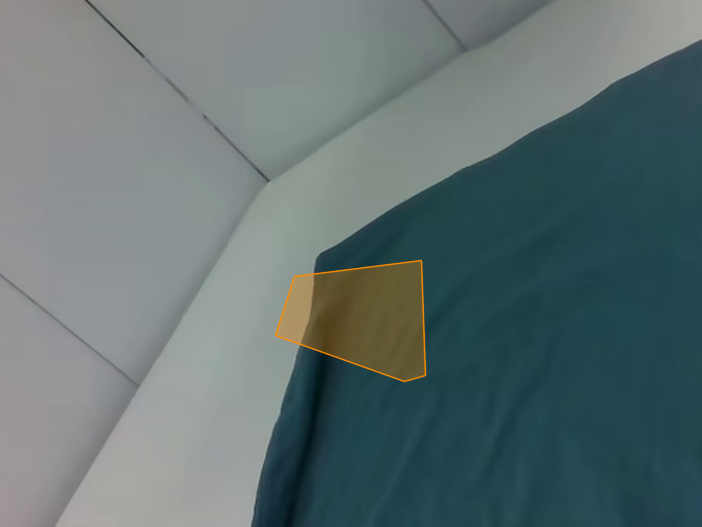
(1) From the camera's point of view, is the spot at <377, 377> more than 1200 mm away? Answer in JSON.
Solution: {"answer": false}
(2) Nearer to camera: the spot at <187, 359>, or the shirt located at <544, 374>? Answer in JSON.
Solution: {"answer": "shirt located at <544, 374>"}
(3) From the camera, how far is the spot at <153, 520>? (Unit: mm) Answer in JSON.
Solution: {"answer_mm": 718}
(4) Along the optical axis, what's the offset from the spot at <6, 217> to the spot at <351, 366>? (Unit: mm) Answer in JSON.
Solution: {"answer_mm": -333}
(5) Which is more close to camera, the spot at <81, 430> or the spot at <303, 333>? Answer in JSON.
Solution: {"answer": "spot at <303, 333>"}
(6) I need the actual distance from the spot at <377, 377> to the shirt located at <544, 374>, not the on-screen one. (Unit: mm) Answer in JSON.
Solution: {"answer_mm": 160}
